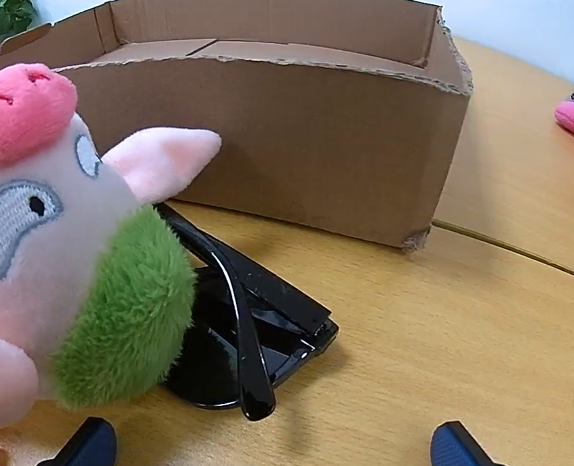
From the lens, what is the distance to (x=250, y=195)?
0.162 m

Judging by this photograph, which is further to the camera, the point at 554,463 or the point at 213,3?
the point at 213,3

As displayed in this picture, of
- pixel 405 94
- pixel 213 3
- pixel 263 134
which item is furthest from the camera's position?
pixel 213 3

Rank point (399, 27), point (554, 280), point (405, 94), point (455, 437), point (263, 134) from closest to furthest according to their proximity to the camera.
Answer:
point (455, 437) → point (405, 94) → point (263, 134) → point (554, 280) → point (399, 27)

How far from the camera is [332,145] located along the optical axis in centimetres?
13.2

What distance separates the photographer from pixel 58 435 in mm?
95

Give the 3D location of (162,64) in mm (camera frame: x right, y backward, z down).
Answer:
(-43, -121, -64)

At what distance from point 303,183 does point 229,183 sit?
34 mm

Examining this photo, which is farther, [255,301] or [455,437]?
[255,301]

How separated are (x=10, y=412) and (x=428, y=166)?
0.141 meters

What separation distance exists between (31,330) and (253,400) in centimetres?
5.9

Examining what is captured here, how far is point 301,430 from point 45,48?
0.490 metres

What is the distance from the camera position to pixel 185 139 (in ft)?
0.408

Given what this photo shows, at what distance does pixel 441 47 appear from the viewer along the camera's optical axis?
8.79 inches

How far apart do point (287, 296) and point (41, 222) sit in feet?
0.258

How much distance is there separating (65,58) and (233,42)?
8.53 inches

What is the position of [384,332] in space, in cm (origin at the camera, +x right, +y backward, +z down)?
(3.7, -13.2, 3.6)

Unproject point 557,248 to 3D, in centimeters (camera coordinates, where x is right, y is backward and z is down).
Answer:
(15.7, -17.7, 0.0)

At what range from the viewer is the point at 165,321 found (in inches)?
3.49

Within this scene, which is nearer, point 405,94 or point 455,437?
point 455,437

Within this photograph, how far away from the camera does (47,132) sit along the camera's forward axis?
69 millimetres

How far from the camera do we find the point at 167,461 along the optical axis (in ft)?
0.306

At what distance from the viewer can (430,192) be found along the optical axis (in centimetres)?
13.4
